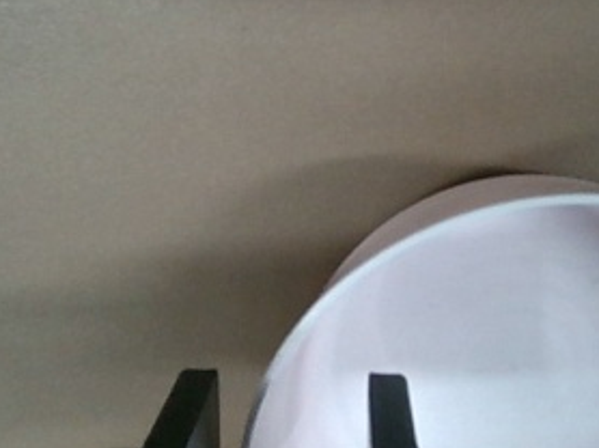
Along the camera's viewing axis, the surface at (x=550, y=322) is 7.3 inches out.
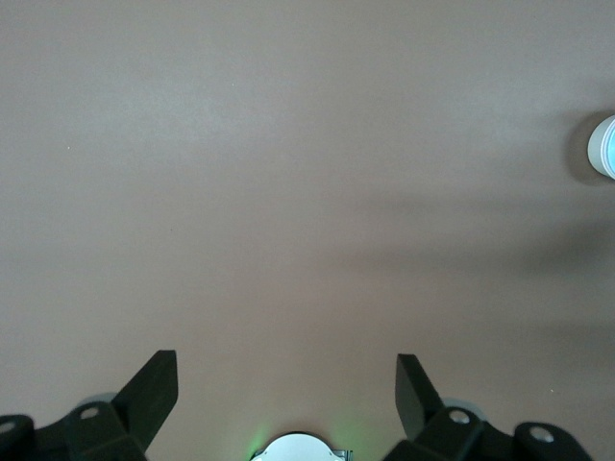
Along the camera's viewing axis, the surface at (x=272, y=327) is 26.1 inches out.
